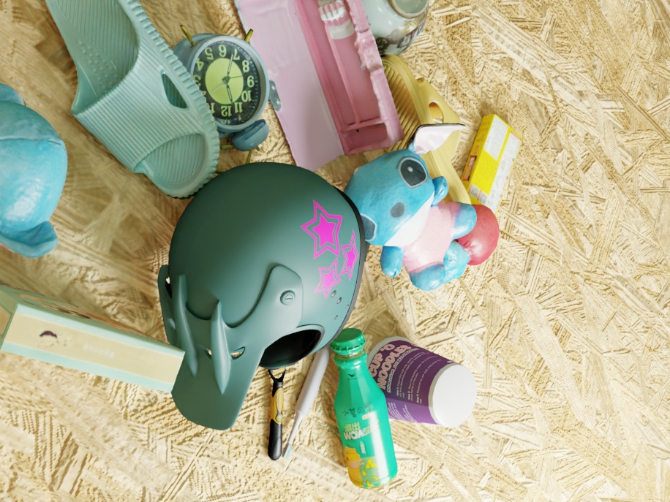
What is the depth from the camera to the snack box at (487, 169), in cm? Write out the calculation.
Edges: (502, 119), (472, 204)
True size across the view: about 13.8 cm
Size in the image = sqrt((502 - 472)^2 + (204 - 119)^2) = 90 px
Focal length: about 670 px
Distance = focal length * true size / size in the image = 670 * 13.8 / 90 = 102.7 cm
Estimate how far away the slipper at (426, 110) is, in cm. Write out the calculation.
Edges: (383, 56), (470, 203)
True size across the view: about 23.1 cm
Size in the image = sqrt((470 - 383)^2 + (203 - 56)^2) = 171 px
Distance = focal length * true size / size in the image = 670 * 23.1 / 171 = 90.5 cm
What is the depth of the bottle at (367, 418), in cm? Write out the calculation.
Edges: (347, 328), (374, 487)
True size across the view: about 21.2 cm
Size in the image = sqrt((374 - 347)^2 + (487 - 328)^2) = 161 px
Distance = focal length * true size / size in the image = 670 * 21.2 / 161 = 88.2 cm
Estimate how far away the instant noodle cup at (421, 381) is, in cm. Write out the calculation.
Edges: (366, 359), (473, 409)
True size across the view: about 16.0 cm
Size in the image = sqrt((473 - 366)^2 + (409 - 359)^2) = 118 px
Distance = focal length * true size / size in the image = 670 * 16.0 / 118 = 90.8 cm
